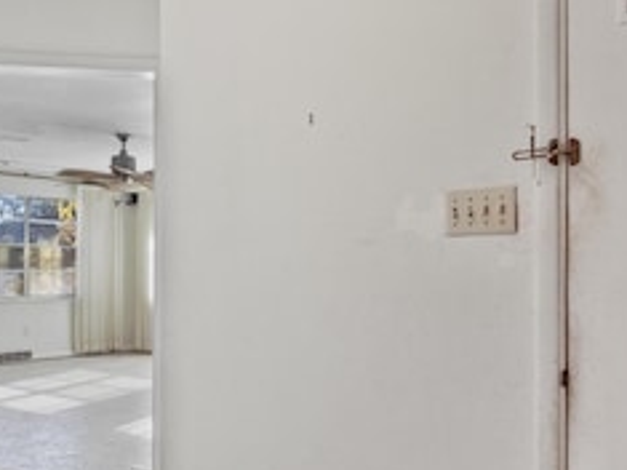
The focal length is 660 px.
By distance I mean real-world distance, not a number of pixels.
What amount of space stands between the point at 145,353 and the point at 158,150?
27.1 ft

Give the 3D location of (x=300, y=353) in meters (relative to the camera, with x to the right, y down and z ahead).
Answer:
(-0.02, 0.38, 2.12)

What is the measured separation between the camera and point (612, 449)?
55.4 inches

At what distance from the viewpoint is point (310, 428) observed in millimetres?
2067

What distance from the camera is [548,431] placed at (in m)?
1.50

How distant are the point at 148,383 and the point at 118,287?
2942 millimetres

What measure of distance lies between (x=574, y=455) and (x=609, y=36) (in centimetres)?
100

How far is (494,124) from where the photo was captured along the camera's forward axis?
168 centimetres

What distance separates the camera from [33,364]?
30.6 feet

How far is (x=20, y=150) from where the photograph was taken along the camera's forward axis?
8.17 m

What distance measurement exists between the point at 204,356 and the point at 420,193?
1.04 meters

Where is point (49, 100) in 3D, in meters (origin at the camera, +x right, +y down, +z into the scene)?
(-1.98, -1.04, 5.89)

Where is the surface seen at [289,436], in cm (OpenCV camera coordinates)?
(-5, 64, 213)

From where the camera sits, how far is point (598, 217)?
1.46m

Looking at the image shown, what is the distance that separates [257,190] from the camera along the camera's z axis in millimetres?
2287

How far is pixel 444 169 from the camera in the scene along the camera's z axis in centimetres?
178

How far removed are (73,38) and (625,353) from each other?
2907 millimetres
